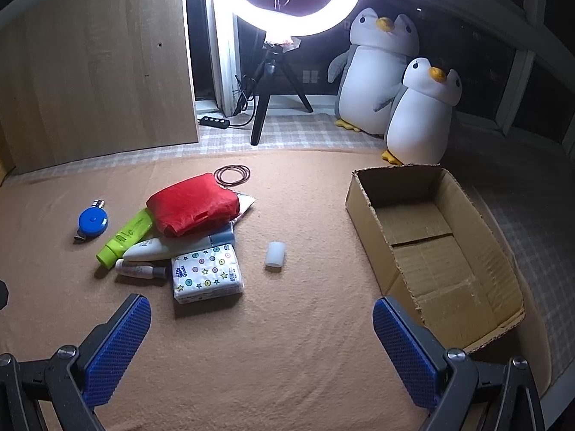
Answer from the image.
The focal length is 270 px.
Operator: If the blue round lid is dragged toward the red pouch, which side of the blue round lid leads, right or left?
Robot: right
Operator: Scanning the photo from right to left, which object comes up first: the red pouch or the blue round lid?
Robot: the red pouch
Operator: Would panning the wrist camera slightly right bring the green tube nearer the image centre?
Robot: no
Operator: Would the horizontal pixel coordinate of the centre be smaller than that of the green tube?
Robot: no
